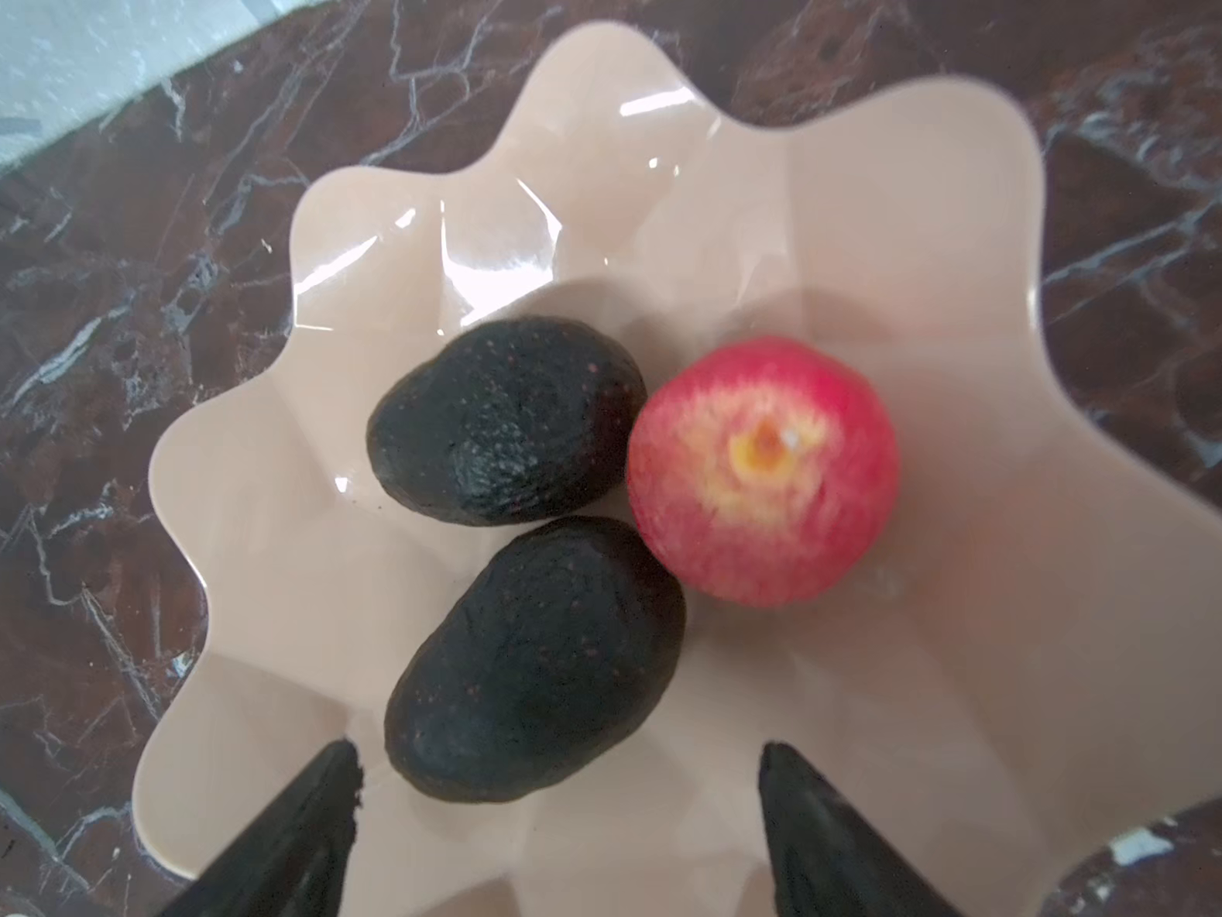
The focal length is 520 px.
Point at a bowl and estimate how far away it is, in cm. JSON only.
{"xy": [1047, 672], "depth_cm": 9.5}
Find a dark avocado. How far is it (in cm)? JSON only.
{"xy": [541, 669], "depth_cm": 12.2}
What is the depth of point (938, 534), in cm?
11.6
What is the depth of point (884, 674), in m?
0.120
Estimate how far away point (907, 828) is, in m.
0.104
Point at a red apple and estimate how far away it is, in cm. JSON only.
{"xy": [763, 462], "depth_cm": 10.7}
